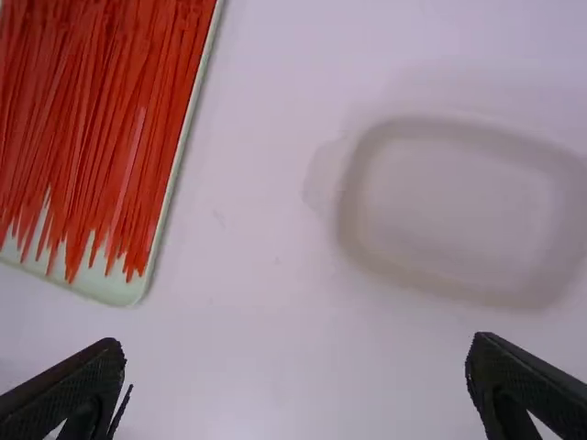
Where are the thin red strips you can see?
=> The thin red strips are in a pale tray.
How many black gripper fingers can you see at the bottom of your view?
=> Two
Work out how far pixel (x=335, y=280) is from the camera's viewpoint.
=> 32.7 cm
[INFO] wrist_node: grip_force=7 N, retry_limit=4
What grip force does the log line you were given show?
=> The log line shows a grip force of 7 N.
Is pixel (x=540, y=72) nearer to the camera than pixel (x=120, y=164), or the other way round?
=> pixel (x=540, y=72)
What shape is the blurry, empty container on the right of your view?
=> A rectangle with rounded corners
